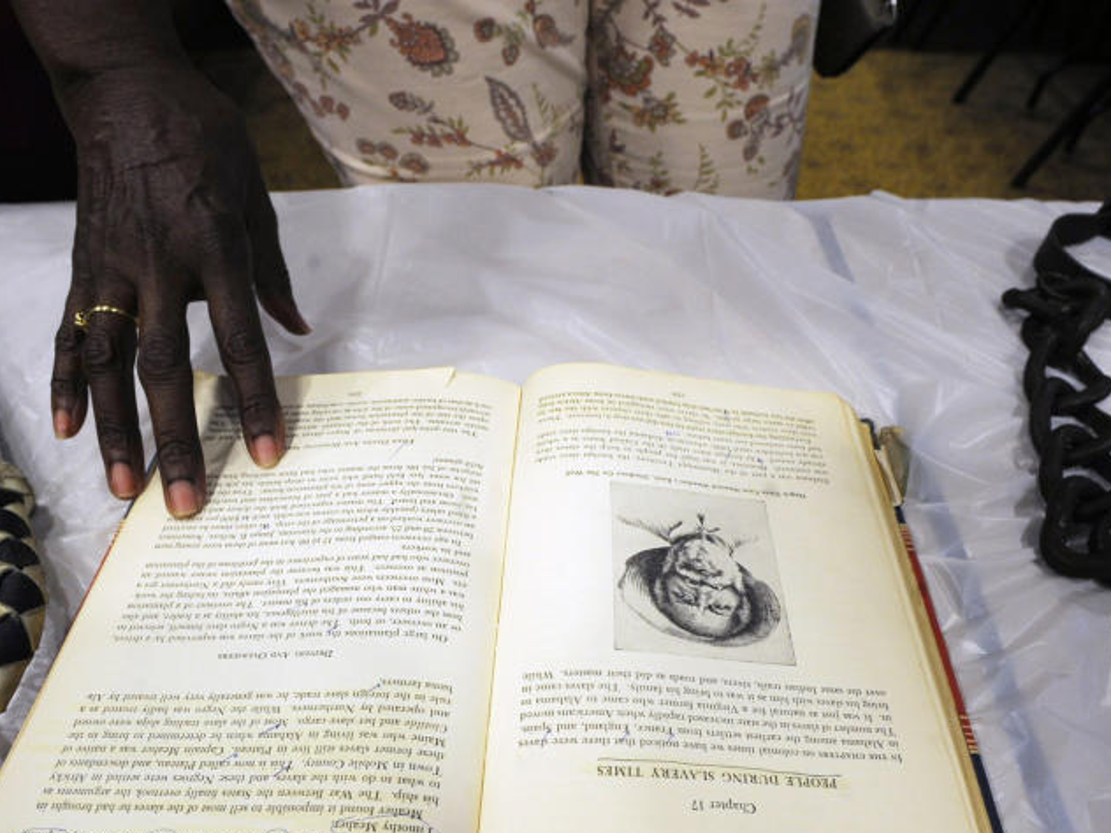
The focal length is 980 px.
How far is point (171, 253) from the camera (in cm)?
36.3
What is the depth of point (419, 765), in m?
0.290
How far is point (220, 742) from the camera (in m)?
0.297
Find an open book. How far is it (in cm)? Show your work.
Pixel: (505, 682)
Endpoints: (39, 700), (944, 665)
Size in the image = √((944 - 39)² + (700 - 665)²) = 906 px
Physical size ≈ 28.6 cm
Distance = focal length × physical size / size in the image = 980 × 28.6 / 906 = 30.9 cm
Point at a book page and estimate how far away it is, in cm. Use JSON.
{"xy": [271, 680], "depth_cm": 31.0}
